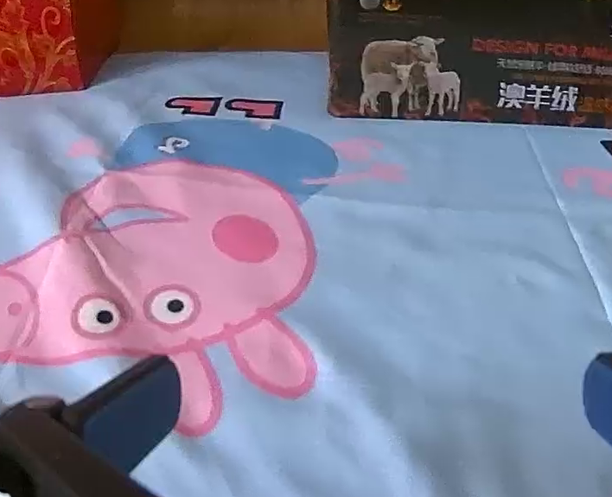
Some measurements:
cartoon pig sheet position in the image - [462, 222]
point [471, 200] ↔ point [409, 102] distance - 93 millimeters
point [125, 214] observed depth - 299 millimeters
